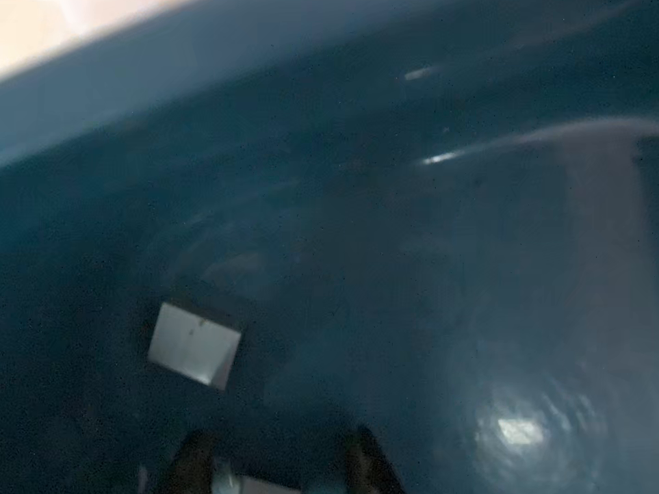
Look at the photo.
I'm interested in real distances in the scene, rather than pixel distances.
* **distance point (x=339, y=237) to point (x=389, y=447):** 4.3 cm
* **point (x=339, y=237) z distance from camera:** 9.3 cm
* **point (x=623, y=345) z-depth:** 9.7 cm
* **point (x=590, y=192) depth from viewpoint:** 9.0 cm
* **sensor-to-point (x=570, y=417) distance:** 10.0 cm
